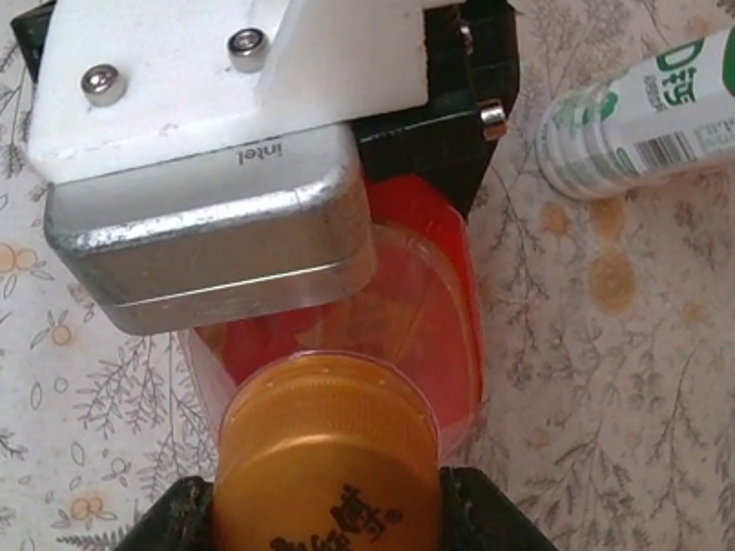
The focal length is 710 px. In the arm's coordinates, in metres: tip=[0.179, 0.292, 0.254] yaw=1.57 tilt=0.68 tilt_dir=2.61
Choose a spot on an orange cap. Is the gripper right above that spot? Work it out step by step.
Orange cap: at (327, 497)
Where the gripper would land: (325, 507)
Error right in the image ≈ -0.003 m
Error up in the image ≈ 0.003 m
Image right, in the arm's axes = (cos(yaw), sin(yaw)) = (cos(1.57), sin(1.57)) = (0.001, 1.000)
Image up, in the arm's axes = (-sin(yaw), cos(yaw)) = (-1.000, 0.001)
Move = error right × image right + error up × image up = -0.003 × (0.001, 1.000) + 0.003 × (-1.000, 0.001) = (-0.003, -0.003) m
Target = tip + move = (0.179, 0.292) + (-0.003, -0.003) = (0.176, 0.289) m
Length of the move = √((-0.003)² + (-0.003)²) = 0.004 m
Lined up (within 0.02 m)? 0.004 < 0.02, so yes
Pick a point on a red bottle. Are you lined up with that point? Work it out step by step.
Red bottle: at (445, 318)
Where the gripper would land: (325, 507)
Error right in the image ≈ 0.031 m
Error up in the image ≈ 0.027 m
Image right, in the arm's axes = (cos(yaw), sin(yaw)) = (cos(1.57), sin(1.57)) = (0.001, 1.000)
Image up, in the arm's axes = (-sin(yaw), cos(yaw)) = (-1.000, 0.001)
Move = error right × image right + error up × image up = 0.031 × (0.001, 1.000) + 0.027 × (-1.000, 0.001) = (-0.027, 0.031) m
Target = tip + move = (0.179, 0.292) + (-0.027, 0.031) = (0.152, 0.323) m
Length of the move = √((-0.027)² + 0.031²) = 0.041 m
Lined up (within 0.02 m)? 0.041 ≥ 0.02, so no
